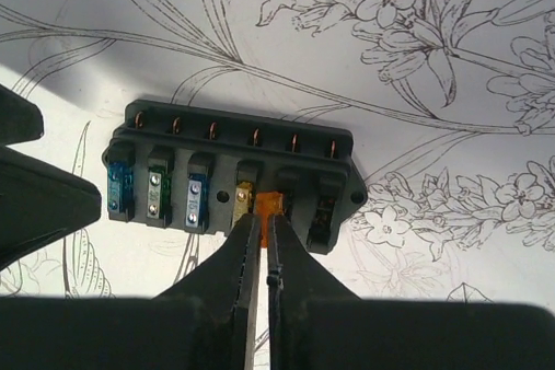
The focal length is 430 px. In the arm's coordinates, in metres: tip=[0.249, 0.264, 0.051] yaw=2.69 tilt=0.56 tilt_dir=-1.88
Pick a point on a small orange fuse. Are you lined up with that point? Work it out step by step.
Small orange fuse: at (270, 201)
Where the gripper would land: (257, 207)
Gap right in the picture ≈ 0.005 m
Gap up in the picture ≈ 0.004 m
Picture right, in the arm's axes = (cos(yaw), sin(yaw)) = (cos(2.69), sin(2.69)) = (-0.900, 0.436)
Picture up, in the arm's axes = (-sin(yaw), cos(yaw)) = (-0.436, -0.900)
Move = gap right · picture right + gap up · picture up = 0.005 · (-0.900, 0.436) + 0.004 · (-0.436, -0.900) = (-0.006, -0.001) m
Target = tip + move = (0.249, 0.264) + (-0.006, -0.001) = (0.243, 0.263) m
Distance to move = √((-0.006)² + (-0.001)²) = 0.006 m
Lined up (within 0.02 m)? 0.006 < 0.02, so yes
